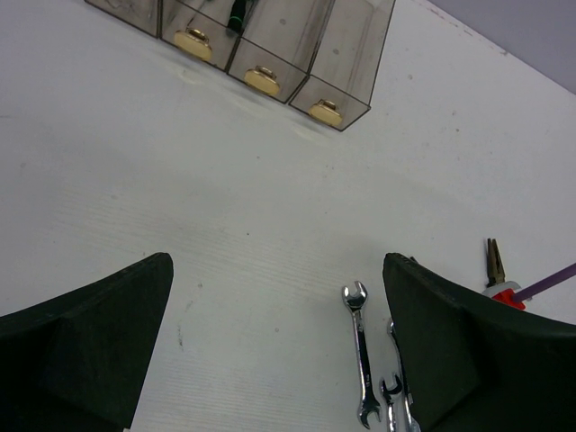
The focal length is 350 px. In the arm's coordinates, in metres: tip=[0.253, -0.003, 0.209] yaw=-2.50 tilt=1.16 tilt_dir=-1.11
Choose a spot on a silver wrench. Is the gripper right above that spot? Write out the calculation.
Silver wrench: pixel (355, 301)
Going straight down, the gripper lands at: (203, 287)
Offset right in the image: about 0.170 m
Offset up in the image: about -0.013 m
Image right, in the arm's axes = (cos(yaw), sin(yaw)) = (cos(-2.50), sin(-2.50)) = (-0.801, -0.598)
Image up, in the arm's axes = (-sin(yaw), cos(yaw)) = (0.598, -0.801)
Move = offset right * image right + offset up * image up = 0.170 * (-0.801, -0.598) + (-0.013) * (0.598, -0.801) = (-0.144, -0.091) m
Goal = tip + move = (0.253, -0.003) + (-0.144, -0.091) = (0.109, -0.094) m
Distance to move = sqrt((-0.144)^2 + (-0.091)^2) = 0.170 m
Lined up (within 0.02 m)? 0.170 >= 0.02, so no
